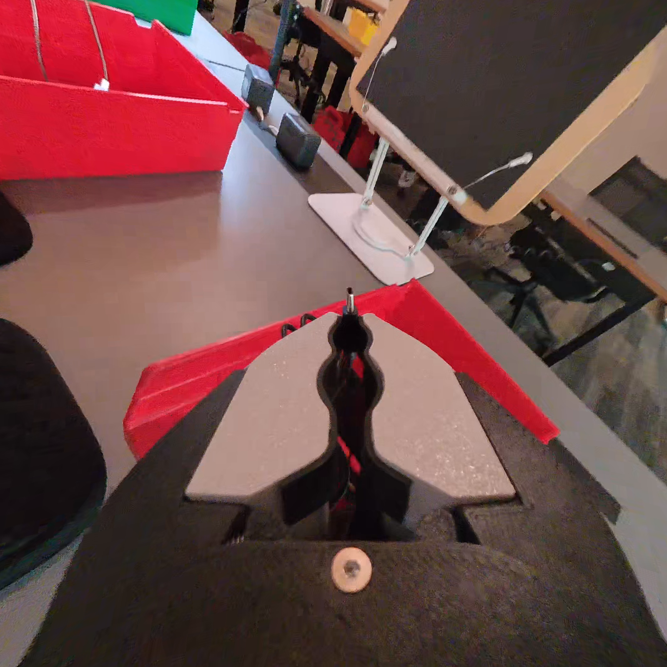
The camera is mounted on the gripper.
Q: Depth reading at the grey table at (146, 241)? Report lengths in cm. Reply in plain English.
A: The grey table at (146, 241) sits 38.5 centimeters from the camera.
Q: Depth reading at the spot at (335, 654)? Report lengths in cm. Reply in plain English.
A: The spot at (335, 654) sits 4.1 centimeters from the camera.
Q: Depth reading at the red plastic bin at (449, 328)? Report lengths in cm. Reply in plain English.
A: The red plastic bin at (449, 328) sits 35.7 centimeters from the camera.
